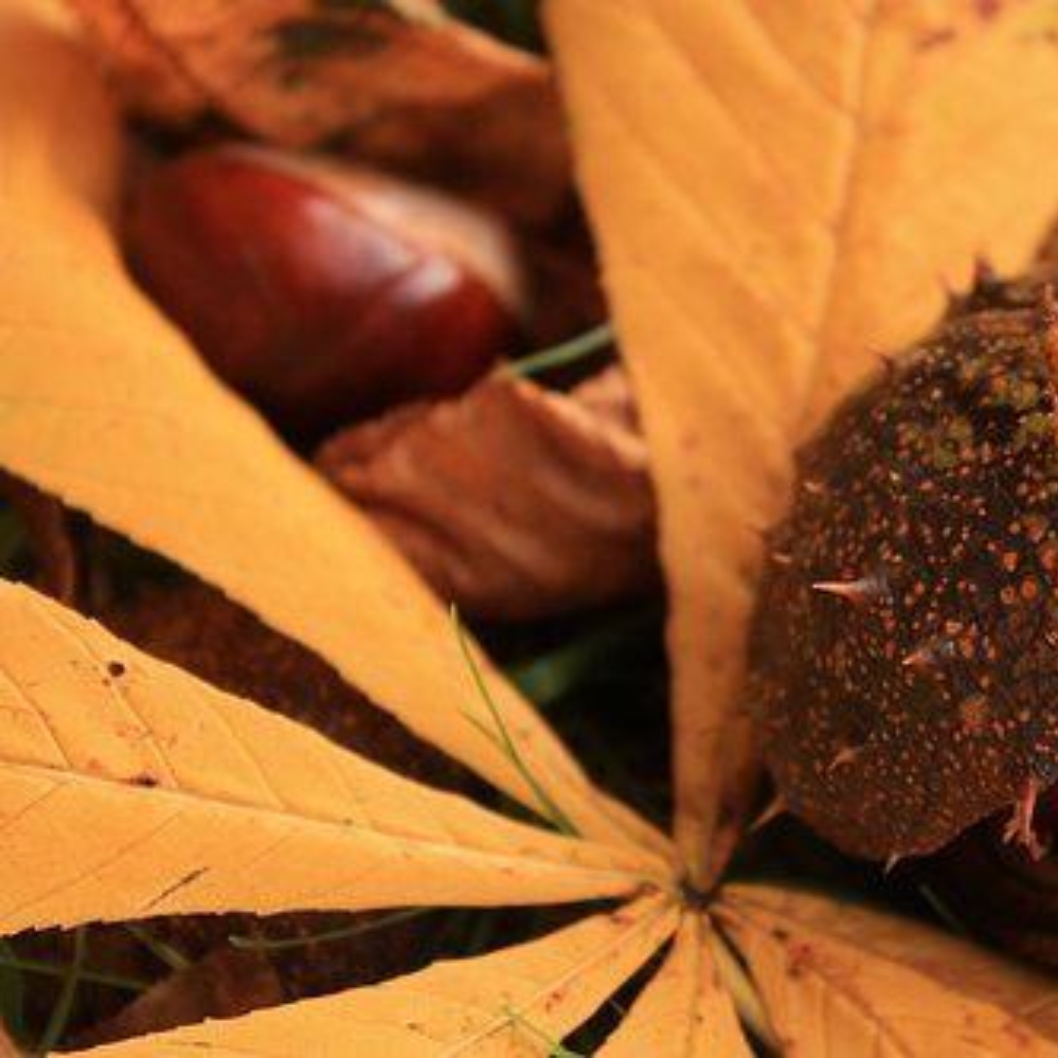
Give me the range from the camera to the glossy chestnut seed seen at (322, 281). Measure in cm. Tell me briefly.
Depth: 19 cm.
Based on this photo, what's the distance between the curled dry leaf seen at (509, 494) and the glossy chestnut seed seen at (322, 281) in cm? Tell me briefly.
About 2 cm apart.
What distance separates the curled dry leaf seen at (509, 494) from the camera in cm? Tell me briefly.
18 cm or so.
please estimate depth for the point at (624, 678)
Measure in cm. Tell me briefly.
That's 19 cm.
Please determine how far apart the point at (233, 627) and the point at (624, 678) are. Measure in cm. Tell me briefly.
My estimate is 3 cm.
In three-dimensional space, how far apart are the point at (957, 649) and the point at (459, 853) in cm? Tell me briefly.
Around 4 cm.
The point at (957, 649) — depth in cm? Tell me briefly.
Roughly 15 cm from the viewpoint.
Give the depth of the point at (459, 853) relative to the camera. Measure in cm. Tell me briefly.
It's about 16 cm away.
